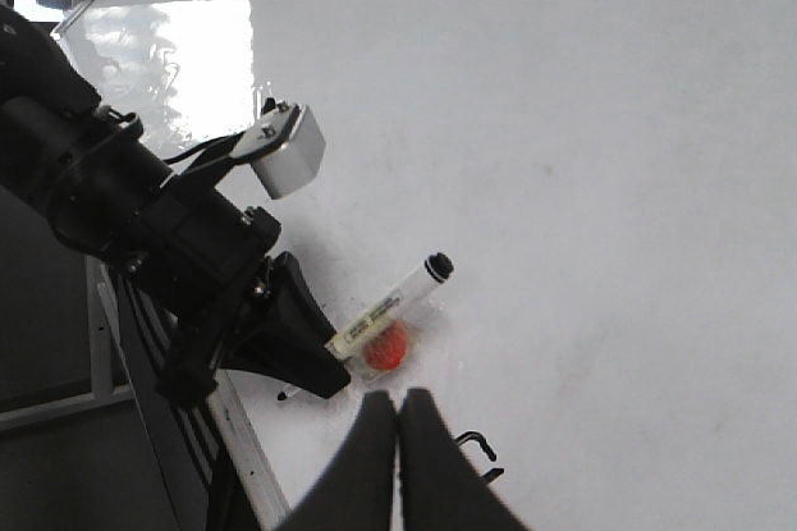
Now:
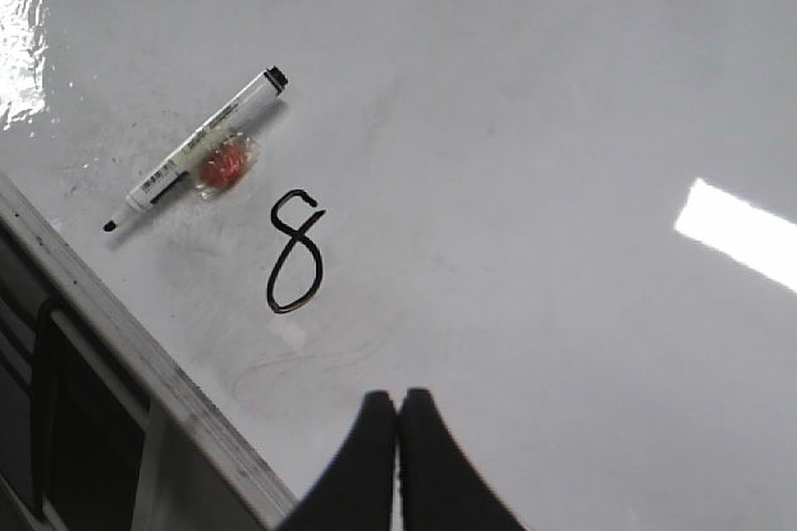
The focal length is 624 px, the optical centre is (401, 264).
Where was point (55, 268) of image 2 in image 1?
[236, 449]
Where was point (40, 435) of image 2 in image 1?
[216, 525]
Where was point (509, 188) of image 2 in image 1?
[739, 517]
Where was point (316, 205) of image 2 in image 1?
[494, 459]
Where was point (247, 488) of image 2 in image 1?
out of view
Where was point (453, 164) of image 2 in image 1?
[666, 457]
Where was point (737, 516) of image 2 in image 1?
out of view
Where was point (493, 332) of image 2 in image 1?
out of view
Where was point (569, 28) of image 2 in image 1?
out of view
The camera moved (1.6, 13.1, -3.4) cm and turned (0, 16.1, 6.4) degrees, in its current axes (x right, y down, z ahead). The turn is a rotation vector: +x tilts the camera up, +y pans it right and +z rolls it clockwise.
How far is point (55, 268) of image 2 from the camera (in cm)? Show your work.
Match in image 1: (236, 449)
Lens distortion: small
Corrected for the turn = (236, 449) rotated by (0, -16.1, -6.4) degrees = (54, 501)
Shift in y = 501 − 268 = 233 px
Pixels from centre = 501 − 264 = 237 px
Depth = (focal length × move down − pixels from centre × move ahead) ÷ shift = (624 × 13.1 − 237 × (-3.4)) ÷ 233 = (8174.4 − (-805.8)) ÷ 233 = 8980.2 ÷ 233 = 38.5 cm
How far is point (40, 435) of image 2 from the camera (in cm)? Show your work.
Match in image 1: (216, 525)
Lens distortion: small
Corrected for the turn = (216, 525) rotated by (0, -16.1, -6.4) degrees = (39, 591)
Shift in y = 591 − 435 = 156 px
Pixels from centre = 591 − 264 = 327 px
Depth = (focal length × move down − pixels from centre × move ahead) ÷ shift = (624 × 13.1 − 327 × (-3.4)) ÷ 156 = (8174.4 − (-1111.8)) ÷ 156 = 9286.2 ÷ 156 = 59.5 cm
